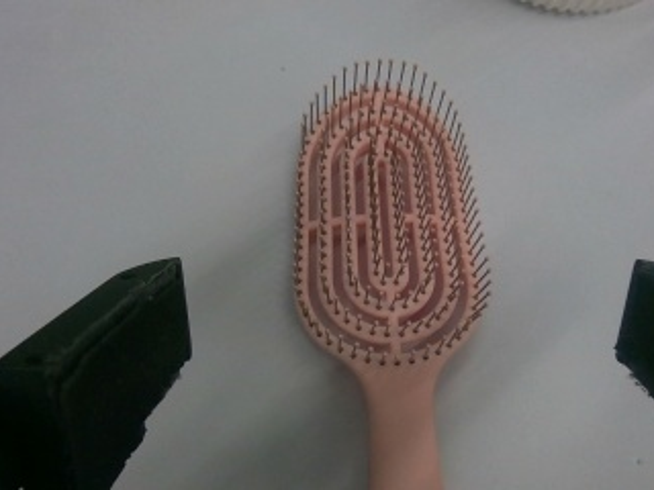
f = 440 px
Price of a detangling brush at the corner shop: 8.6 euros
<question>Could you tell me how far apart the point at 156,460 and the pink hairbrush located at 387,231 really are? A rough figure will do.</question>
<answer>0.11 metres</answer>
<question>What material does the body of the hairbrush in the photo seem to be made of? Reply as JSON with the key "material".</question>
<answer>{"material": "plastic"}</answer>
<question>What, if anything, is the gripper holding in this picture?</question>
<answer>Nothing</answer>
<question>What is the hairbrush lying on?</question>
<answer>A plain, pale surface</answer>
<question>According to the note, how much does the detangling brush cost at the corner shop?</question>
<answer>The detangling brush costs 8.6 euros.</answer>
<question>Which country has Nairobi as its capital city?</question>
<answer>Kenya</answer>
